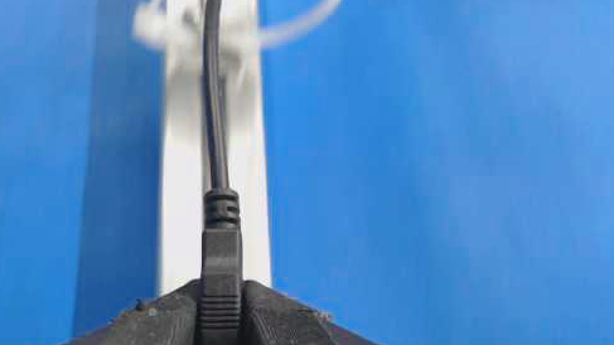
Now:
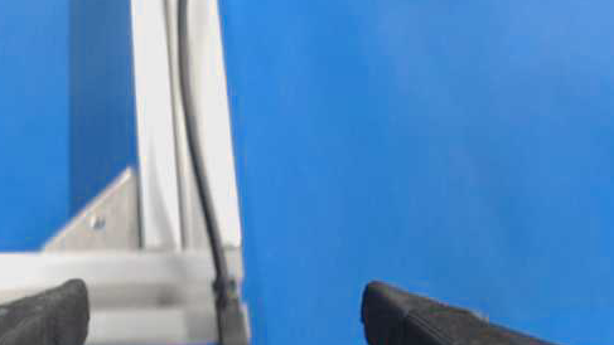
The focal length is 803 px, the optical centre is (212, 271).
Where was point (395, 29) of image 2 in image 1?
[473, 192]
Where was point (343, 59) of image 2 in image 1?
[411, 228]
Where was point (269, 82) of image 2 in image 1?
[322, 252]
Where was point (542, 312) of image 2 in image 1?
out of view
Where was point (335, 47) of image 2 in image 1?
[403, 211]
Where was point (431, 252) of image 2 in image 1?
out of view
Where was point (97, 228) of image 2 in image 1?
out of view
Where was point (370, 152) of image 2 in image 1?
out of view
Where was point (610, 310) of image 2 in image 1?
out of view
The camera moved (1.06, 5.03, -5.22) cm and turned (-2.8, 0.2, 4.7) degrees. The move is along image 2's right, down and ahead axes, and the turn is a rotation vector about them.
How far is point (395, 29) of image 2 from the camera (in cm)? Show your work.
Same point in image 1: (473, 192)
Lens distortion: small
Without the rotation = (473, 192) rotated by (2.8, -0.2, -4.7) degrees = (463, 131)
Shift in y = 131 − 29 = 102 px
Pixels from centre = 131 − 271 = -140 px
Depth = (focal length × move down − pixels from centre × move ahead) / shift = (803 × 5.03 − (-140) × (-5.22)) / 102 = (4039.09 − 730.8) / 102 = 3308.29 / 102 = 32.4 cm
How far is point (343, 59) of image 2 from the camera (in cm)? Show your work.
Same point in image 1: (411, 228)
Lens distortion: small
Without the rotation = (411, 228) rotated by (2.8, -0.2, -4.7) degrees = (403, 172)
Shift in y = 172 − 59 = 113 px
Pixels from centre = 172 − 271 = -99 px
Depth = (focal length × move down − pixels from centre × move ahead) / shift = (803 × 5.03 − (-99) × (-5.22)) / 113 = (4039.09 − 516.78) / 113 = 3522.31 / 113 = 31.2 cm
